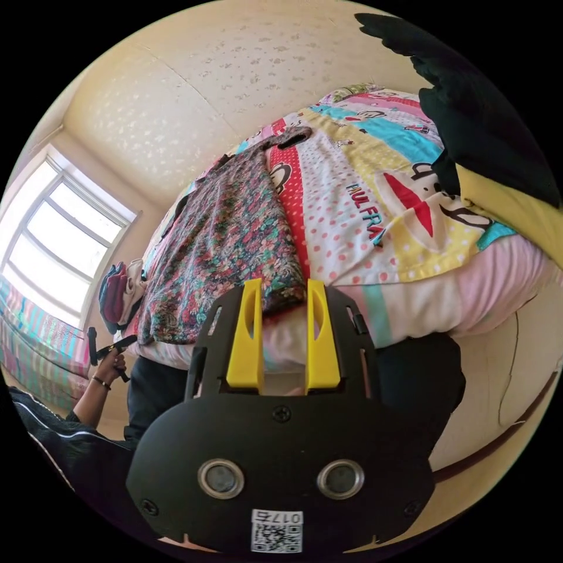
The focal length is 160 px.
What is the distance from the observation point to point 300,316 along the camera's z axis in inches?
7.46

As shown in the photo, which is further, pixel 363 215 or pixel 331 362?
pixel 363 215

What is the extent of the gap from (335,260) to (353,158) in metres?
0.287

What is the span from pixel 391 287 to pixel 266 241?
0.186 metres

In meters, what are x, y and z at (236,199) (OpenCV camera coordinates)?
(-0.134, -0.264, 0.436)

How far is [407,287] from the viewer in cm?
13.9

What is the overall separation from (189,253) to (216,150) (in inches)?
59.46

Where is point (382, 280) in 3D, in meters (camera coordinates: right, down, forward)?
(0.104, -0.009, 0.152)

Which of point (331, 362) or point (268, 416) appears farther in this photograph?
point (331, 362)

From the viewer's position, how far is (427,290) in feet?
0.422

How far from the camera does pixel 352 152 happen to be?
0.289 m

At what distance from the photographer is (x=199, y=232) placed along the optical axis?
456 mm

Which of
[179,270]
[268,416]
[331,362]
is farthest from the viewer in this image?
[179,270]

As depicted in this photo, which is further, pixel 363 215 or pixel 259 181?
pixel 259 181

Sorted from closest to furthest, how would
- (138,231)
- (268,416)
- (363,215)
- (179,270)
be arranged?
(268,416) → (363,215) → (179,270) → (138,231)

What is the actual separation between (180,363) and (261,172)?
58.2 centimetres

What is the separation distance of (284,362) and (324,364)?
5.93 inches

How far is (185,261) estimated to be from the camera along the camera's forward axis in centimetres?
41.1

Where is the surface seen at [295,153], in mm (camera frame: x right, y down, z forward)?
(43, -433, 424)

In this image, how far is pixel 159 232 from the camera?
1066 mm

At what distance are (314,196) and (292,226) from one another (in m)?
0.080

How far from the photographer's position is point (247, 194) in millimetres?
409

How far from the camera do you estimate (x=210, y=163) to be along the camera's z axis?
130.8cm
